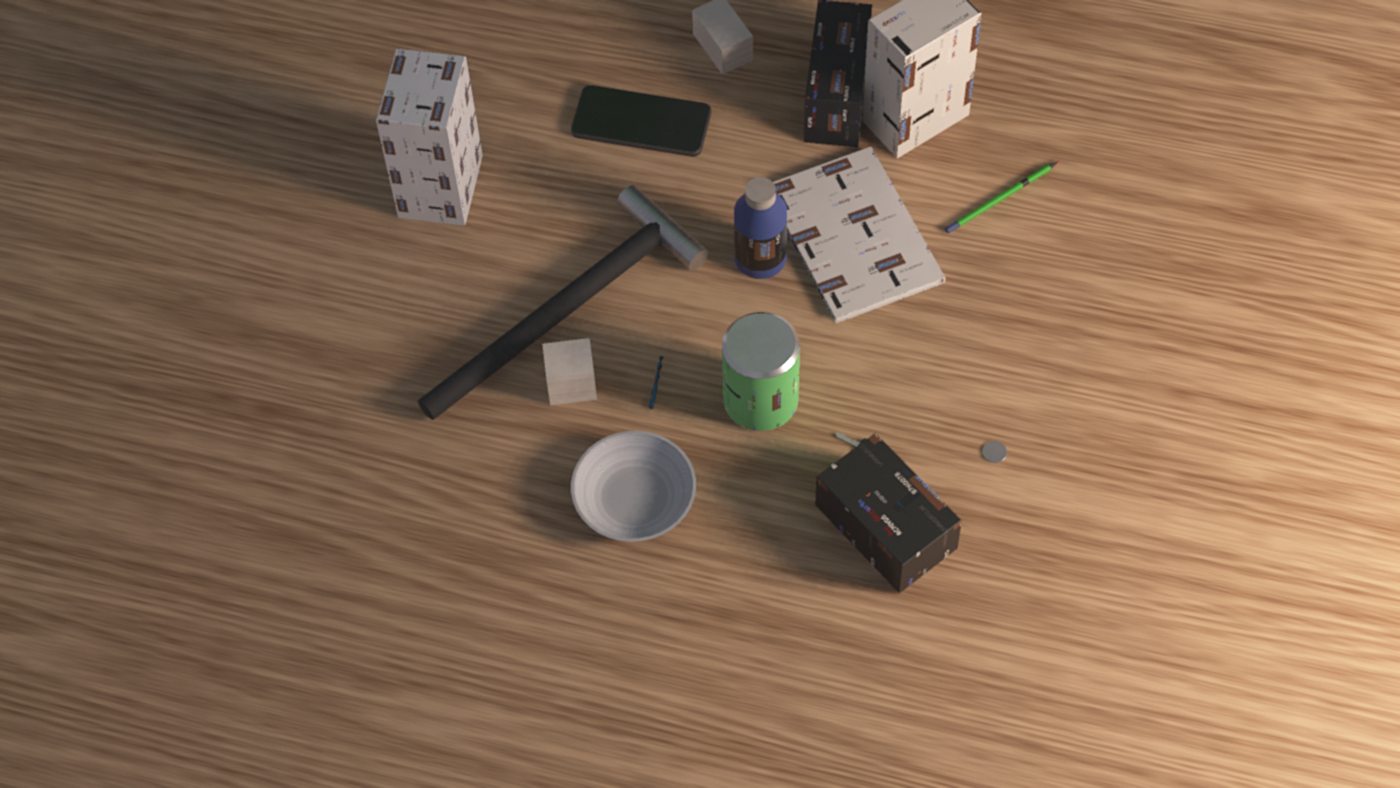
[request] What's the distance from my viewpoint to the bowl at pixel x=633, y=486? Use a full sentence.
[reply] The bowl at pixel x=633, y=486 appears at a camera distance of 2.36 metres.
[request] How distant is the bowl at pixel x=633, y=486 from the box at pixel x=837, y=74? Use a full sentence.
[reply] In the real scene, the box at pixel x=837, y=74 and the bowl at pixel x=633, y=486 are separated by 0.49 metres, point to point.
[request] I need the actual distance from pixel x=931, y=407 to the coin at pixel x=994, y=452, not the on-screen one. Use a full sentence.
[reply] Between pixel x=931, y=407 and the coin at pixel x=994, y=452, the distance is 0.08 metres.
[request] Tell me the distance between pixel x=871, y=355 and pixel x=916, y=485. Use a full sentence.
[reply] The direct distance between pixel x=871, y=355 and pixel x=916, y=485 works out to 0.19 metres.
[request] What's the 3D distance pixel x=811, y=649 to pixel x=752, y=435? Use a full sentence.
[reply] A straight line from pixel x=811, y=649 to pixel x=752, y=435 would be 0.24 metres long.
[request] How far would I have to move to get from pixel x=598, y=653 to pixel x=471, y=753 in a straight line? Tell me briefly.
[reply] Straight-line distance, pixel x=598, y=653 to pixel x=471, y=753: 0.15 metres.
